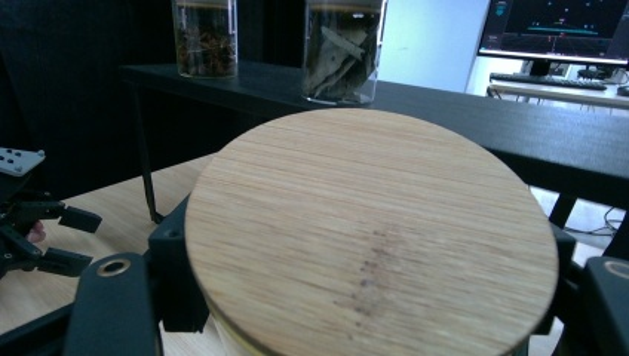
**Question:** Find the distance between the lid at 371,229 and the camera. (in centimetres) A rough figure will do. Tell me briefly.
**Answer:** It's about 7 cm away.

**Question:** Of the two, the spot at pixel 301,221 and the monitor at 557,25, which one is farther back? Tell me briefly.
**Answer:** The monitor at 557,25 is more distant.

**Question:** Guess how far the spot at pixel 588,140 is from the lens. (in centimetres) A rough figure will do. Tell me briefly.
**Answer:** Estimated at 21 cm.

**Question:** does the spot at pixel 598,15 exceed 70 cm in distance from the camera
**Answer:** yes

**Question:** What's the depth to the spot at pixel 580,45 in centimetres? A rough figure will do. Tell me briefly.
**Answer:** Depth: 145 cm.

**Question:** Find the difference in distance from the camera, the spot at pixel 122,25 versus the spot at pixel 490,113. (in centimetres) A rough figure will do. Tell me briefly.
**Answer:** Just about 87 cm.

